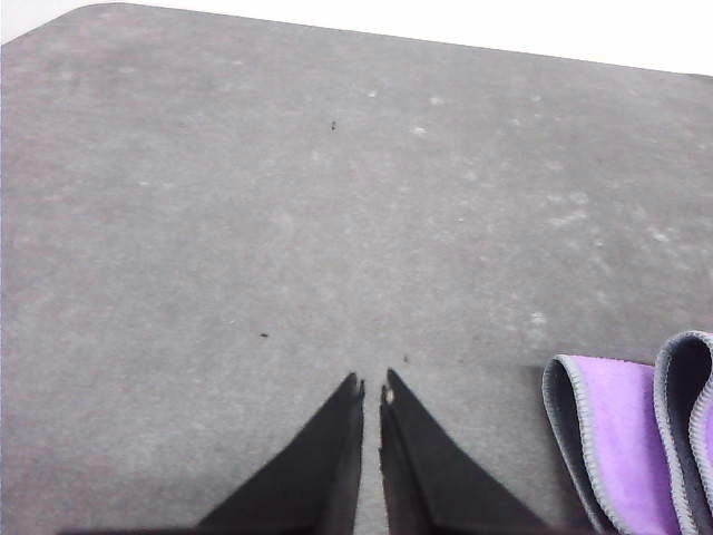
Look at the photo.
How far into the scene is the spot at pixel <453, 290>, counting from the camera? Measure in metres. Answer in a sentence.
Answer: The distance from the camera to the spot at pixel <453, 290> is 0.304 metres.
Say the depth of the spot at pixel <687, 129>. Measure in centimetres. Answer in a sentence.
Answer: Seen from the camera, the spot at pixel <687, 129> lies at a depth of 53.5 centimetres.
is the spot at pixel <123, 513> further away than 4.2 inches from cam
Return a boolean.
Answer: True
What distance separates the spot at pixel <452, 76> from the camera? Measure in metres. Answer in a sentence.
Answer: The spot at pixel <452, 76> appears at a camera distance of 0.584 metres.
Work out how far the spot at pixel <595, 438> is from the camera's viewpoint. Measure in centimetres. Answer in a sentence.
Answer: The distance between the lens and the spot at pixel <595, 438> is 21.1 centimetres.
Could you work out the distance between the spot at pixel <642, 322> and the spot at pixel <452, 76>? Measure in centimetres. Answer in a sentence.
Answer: A string stretched from the spot at pixel <642, 322> to the spot at pixel <452, 76> would measure 38.6 centimetres.
